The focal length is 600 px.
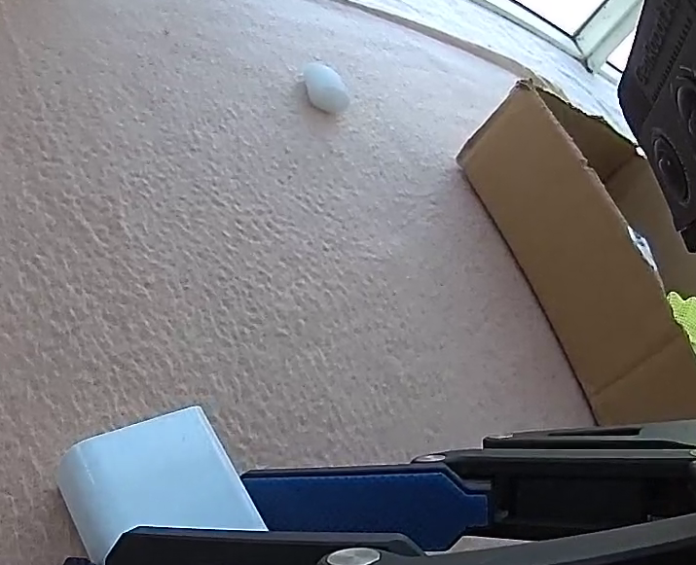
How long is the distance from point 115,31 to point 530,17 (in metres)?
0.815

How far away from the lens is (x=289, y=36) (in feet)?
1.101

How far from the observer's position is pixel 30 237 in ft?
0.515

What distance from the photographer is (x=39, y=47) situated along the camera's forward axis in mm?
217

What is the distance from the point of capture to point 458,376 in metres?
0.223

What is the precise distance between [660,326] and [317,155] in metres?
0.166

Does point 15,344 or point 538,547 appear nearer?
point 538,547

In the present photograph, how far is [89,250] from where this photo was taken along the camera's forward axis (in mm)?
165

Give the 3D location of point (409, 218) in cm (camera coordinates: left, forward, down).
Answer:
(-2.8, 27.2, -2.9)

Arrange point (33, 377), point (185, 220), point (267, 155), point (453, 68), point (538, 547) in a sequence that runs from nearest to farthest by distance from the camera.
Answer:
1. point (538, 547)
2. point (33, 377)
3. point (185, 220)
4. point (267, 155)
5. point (453, 68)

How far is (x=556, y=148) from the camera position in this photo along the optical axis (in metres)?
0.282

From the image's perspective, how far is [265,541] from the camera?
0.265 feet

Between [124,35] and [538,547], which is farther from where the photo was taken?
[124,35]

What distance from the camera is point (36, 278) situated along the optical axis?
15.0 centimetres

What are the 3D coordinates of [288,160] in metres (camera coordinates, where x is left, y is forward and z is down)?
(0.023, 0.248, -0.051)

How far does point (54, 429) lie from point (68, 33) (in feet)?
0.626

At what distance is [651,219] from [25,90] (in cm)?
39.5

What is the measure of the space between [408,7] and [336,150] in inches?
13.76

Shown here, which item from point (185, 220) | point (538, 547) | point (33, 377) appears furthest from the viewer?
point (185, 220)

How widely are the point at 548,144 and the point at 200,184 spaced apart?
0.572 ft

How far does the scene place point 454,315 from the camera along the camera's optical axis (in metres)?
0.245

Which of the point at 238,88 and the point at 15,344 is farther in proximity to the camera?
the point at 238,88

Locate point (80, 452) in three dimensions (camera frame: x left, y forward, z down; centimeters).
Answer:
(5.3, 10.8, 3.3)
